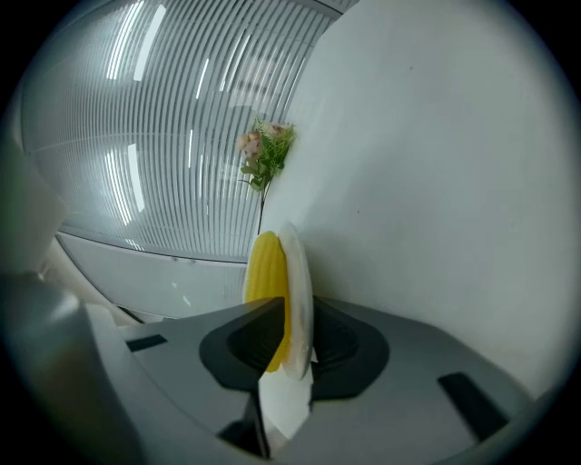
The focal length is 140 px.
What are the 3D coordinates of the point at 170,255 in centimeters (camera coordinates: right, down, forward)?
(-60.3, 12.4, 54.3)

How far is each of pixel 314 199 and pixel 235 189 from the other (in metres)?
0.406

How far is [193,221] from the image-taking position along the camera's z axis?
48.5cm

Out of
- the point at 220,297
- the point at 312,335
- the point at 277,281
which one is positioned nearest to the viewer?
the point at 312,335

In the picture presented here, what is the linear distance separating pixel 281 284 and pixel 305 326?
0.132 ft

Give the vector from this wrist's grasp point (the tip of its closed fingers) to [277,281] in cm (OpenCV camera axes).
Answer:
(-0.6, -0.8, 1.1)

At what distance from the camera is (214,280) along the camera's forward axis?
0.730 metres

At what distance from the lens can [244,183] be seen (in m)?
0.454

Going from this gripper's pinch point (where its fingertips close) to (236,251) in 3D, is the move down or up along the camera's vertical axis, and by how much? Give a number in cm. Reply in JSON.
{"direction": "down", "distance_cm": 4.7}

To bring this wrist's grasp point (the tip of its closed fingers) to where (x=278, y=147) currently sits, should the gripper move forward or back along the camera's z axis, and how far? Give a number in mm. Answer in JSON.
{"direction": "forward", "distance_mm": 143}

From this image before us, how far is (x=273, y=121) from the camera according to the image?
1.123 ft

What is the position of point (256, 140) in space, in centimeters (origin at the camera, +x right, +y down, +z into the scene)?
(-7.8, -20.0, 26.6)

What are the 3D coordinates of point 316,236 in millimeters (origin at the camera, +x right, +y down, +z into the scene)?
(23, 5, 125)

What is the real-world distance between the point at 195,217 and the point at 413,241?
612 mm

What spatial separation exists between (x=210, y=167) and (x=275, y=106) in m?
0.274

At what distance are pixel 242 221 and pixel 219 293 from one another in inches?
24.92

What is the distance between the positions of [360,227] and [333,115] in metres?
0.125

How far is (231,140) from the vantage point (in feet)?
1.140

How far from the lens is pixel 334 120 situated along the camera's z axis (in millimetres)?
114

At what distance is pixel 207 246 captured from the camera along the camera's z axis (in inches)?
22.97

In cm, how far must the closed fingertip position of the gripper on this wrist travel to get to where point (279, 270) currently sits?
2.3

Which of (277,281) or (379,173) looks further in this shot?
(277,281)

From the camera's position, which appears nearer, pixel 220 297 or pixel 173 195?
pixel 173 195

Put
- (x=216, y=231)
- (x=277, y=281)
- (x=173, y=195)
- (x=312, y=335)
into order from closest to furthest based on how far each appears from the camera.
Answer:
(x=312, y=335) < (x=277, y=281) < (x=173, y=195) < (x=216, y=231)

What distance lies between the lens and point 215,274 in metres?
0.697

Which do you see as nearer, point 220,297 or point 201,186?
point 201,186

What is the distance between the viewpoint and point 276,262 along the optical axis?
124mm
